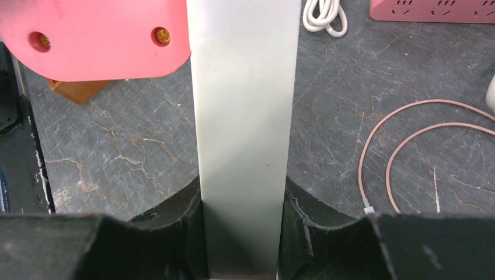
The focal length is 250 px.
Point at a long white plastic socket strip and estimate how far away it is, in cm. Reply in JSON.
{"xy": [243, 46], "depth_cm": 7.3}
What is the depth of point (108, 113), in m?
0.366
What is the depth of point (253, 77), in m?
0.076
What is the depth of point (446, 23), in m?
0.302
